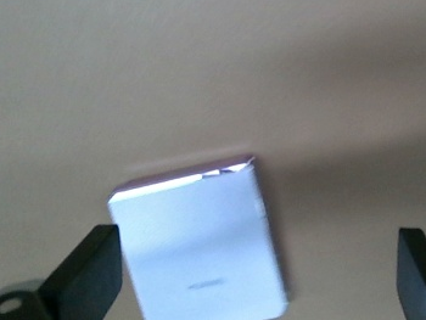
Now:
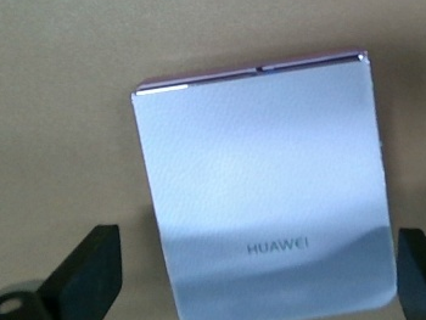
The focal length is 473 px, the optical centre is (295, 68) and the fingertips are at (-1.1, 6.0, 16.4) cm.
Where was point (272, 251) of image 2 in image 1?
[203, 287]
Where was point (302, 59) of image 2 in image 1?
[219, 165]
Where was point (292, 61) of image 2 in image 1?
[214, 169]
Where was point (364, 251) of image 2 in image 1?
[262, 285]
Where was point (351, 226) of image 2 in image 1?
[252, 270]
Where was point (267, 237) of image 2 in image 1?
[199, 279]
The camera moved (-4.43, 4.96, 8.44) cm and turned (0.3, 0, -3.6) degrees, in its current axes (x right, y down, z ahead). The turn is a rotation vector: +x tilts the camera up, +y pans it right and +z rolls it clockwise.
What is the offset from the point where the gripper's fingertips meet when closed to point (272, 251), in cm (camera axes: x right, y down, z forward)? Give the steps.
Match in image 1: (203, 287)
Lens distortion: small
Corrected for the turn = (203, 287) rotated by (-0.3, 0, 3.6) degrees = (189, 284)
Shift in x = 189 - 272 = -83 px
Pixels from centre = 189 - 295 = -106 px
Depth = (focal length * move right - pixels from centre * move ahead) / shift = (473 * (-4.43) - (-106) * 8.44) / (-83) = (-2095.39 - (-894.64)) / (-83) = -1200.75 / (-83) = 14.5 cm
Right of the camera = (x - centre x) * depth / focal length = (272 - 295) * 14.5 / 473 = -0.7 cm
Down from the camera = (y - centre y) * depth / focal length = (251 - 68) * 14.5 / 473 = 5.6 cm
Offset = (right, down, depth) - fingertips = (-0.7, 5.6, 14.5) - (-1.1, 6.0, 16.4) = (0.4, -0.4, -1.9) cm
Between the fingers? yes
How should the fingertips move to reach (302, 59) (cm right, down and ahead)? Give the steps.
Match in image 1: (219, 165)
Lens distortion: small
Corrected for the turn = (219, 165) rotated by (-0.3, 0, 3.6) degrees = (213, 163)
Shift in y = 163 - 59 = 104 px
Pixels from centre = 163 - 68 = 95 px
Depth = (focal length * move down - pixels from centre * move ahead) / shift = (473 * 4.96 - 95 * 8.44) / 104 = (2346.08 - 801.8) / 104 = 1544.28 / 104 = 14.8 cm
Right of the camera = (x - centre x) * depth / focal length = (302 - 295) * 14.8 / 473 = 0.2 cm
Down from the camera = (y - centre y) * depth / focal length = (59 - 68) * 14.8 / 473 = -0.3 cm
Offset = (right, down, depth) - fingertips = (0.2, -0.3, 14.8) - (-1.1, 6.0, 16.4) = (1.3, -6.3, -1.6) cm
Between the fingers? no
